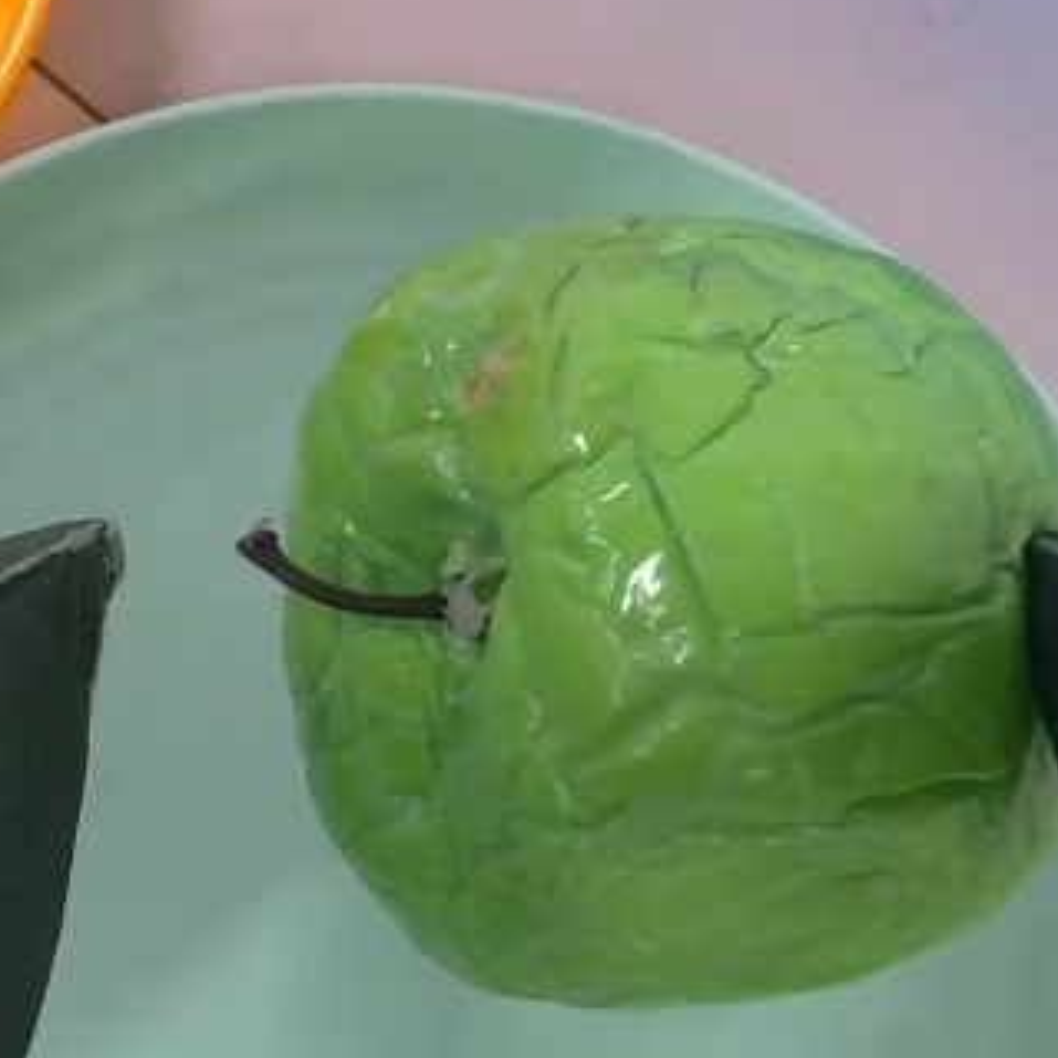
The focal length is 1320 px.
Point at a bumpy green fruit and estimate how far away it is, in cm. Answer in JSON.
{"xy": [744, 472], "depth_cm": 8.7}
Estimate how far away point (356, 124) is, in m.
0.181
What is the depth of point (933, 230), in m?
0.238
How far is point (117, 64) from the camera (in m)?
0.204
